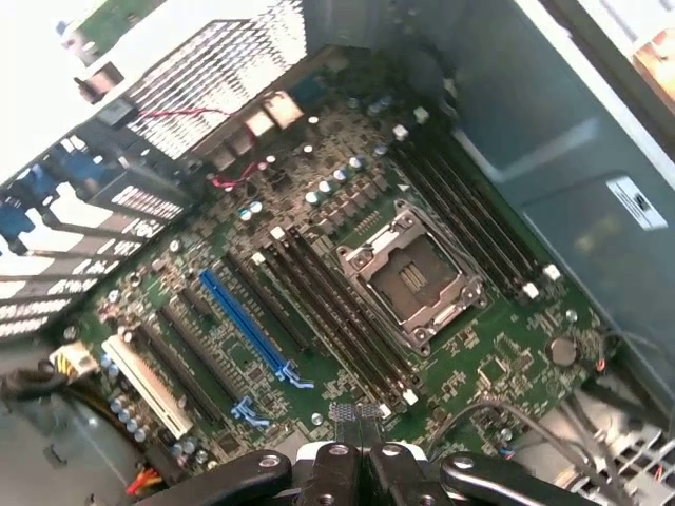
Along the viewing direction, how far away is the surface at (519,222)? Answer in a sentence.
The camera is separated from the surface at (519,222) by 313 mm.
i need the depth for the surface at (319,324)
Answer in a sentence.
The camera sees the surface at (319,324) at a depth of 302 mm.
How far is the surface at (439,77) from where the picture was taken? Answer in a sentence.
The picture puts the surface at (439,77) at a depth of 274 mm.
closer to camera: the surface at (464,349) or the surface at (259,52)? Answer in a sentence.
Weighing the surface at (464,349) against the surface at (259,52) for camera distance, the nearer is the surface at (259,52).
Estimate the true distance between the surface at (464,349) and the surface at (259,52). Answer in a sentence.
In the real scene, the surface at (464,349) and the surface at (259,52) are separated by 243 mm, point to point.
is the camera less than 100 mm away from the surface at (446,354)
No
